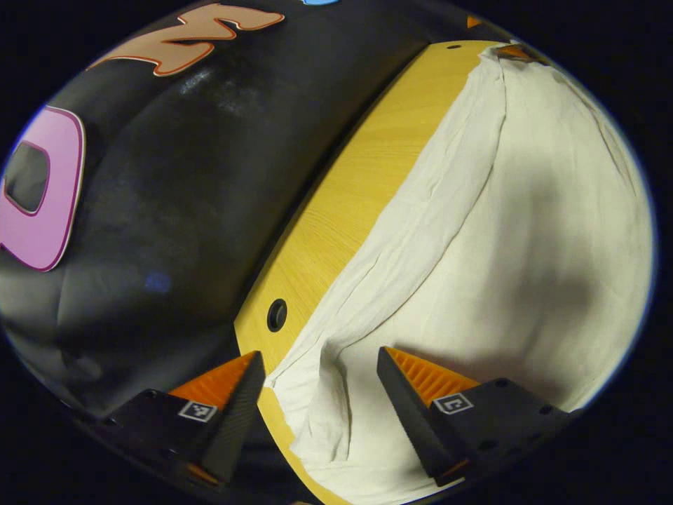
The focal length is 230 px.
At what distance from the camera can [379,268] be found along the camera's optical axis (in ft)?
0.674

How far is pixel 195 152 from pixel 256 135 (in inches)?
3.66

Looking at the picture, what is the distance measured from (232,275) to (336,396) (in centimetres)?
27.0

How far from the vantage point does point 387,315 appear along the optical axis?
17.8 cm

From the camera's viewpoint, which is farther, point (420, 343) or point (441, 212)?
point (441, 212)

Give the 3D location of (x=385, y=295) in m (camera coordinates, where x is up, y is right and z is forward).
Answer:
(-0.042, 0.043, 0.189)

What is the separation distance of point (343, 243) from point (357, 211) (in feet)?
0.155

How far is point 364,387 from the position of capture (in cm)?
15.9

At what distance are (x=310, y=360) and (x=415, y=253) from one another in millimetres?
166

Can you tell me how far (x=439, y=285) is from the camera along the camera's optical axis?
157mm

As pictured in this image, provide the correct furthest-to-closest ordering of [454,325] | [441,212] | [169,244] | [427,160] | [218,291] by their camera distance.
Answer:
[218,291] → [169,244] → [427,160] → [441,212] → [454,325]

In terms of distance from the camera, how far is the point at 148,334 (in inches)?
9.85

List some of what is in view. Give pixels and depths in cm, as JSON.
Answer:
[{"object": "trousers", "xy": [502, 232], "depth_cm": 13.1}, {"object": "yellow wooden table", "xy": [355, 189], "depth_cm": 28.7}]

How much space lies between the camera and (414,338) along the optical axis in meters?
0.153

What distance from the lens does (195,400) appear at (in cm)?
7.2

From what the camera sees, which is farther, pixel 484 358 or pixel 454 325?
pixel 454 325

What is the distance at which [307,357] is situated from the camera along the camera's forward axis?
22.0cm

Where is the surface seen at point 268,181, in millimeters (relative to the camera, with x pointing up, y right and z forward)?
(125, -102, 316)
